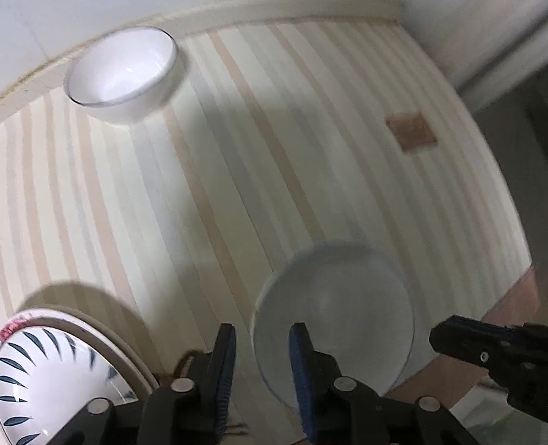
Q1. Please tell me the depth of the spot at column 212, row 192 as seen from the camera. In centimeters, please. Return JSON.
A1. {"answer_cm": 24.8}

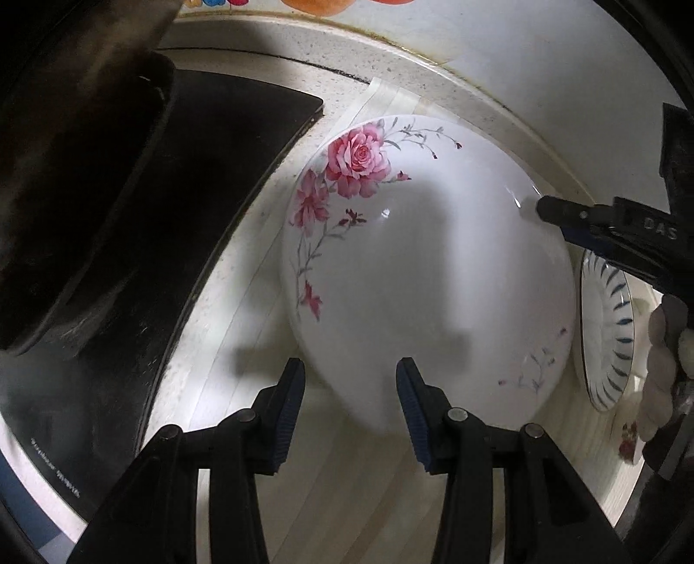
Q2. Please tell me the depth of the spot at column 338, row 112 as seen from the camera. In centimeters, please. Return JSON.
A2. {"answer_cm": 18.0}

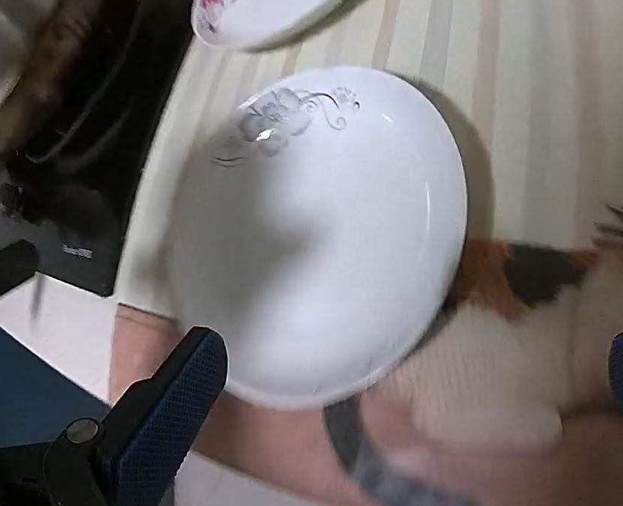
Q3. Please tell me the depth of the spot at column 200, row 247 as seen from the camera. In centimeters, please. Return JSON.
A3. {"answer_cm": 32.0}

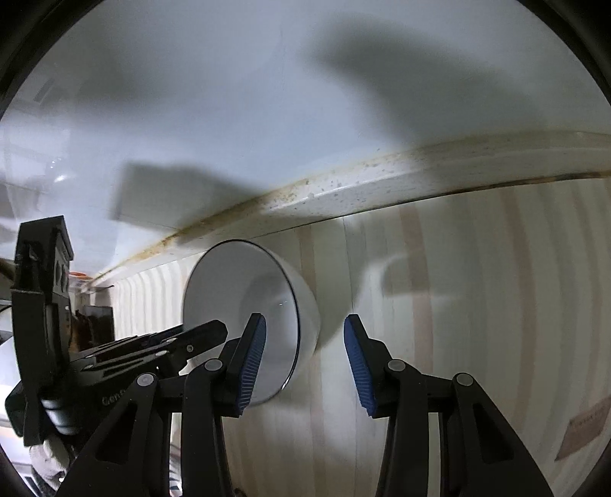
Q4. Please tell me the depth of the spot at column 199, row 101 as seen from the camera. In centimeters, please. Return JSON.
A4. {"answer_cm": 8.3}

